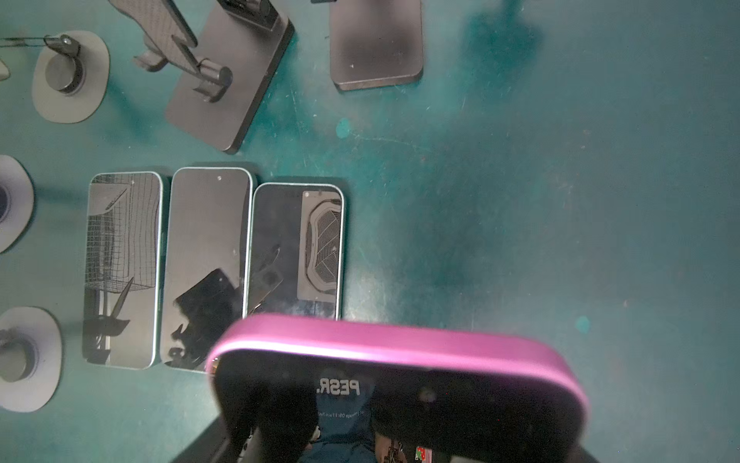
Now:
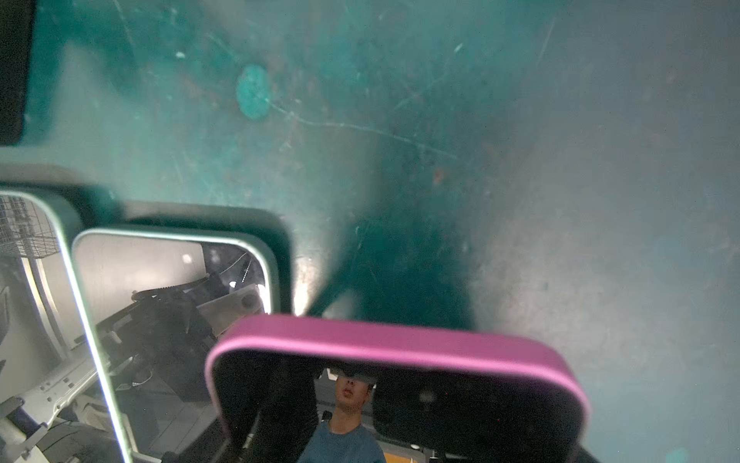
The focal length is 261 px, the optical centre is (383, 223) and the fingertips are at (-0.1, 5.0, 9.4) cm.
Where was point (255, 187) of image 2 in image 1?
[338, 167]
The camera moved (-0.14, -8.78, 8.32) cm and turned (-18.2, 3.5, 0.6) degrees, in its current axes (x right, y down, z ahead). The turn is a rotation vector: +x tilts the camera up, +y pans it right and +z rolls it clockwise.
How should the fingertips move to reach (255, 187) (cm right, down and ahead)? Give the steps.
In image 1: (338, 167)
Lens distortion: small
With the camera's turn undone = (338, 167) rotated by (18.2, -3.5, -0.6) degrees = (313, 70)
Disparity in y = 70 − 187 = -117 px
Pixels from centre = 70 − 223 = -153 px
Depth = (focal length × move down − pixels from centre × move ahead) / disparity = (261 × (-8.78) − (-153) × 8.32) / (-117) = (-2291.58 − (-1272.96)) / (-117) = -1018.62 / (-117) = 8.7 cm
Right of the camera = (x − centre x) × depth / focal length = (255 − 383) × 8.7 / 261 = -4.3 cm
Down from the camera = (y − centre y) × depth / focal length = (187 − 223) × 8.7 / 261 = -1.2 cm
From the fingertips = (right, down, depth) − fingertips = (-4.3, -1.2, 8.7) − (-0.1, 5.0, 9.4) = (-4.2, -6.2, -0.7) cm
Between the fingers? no
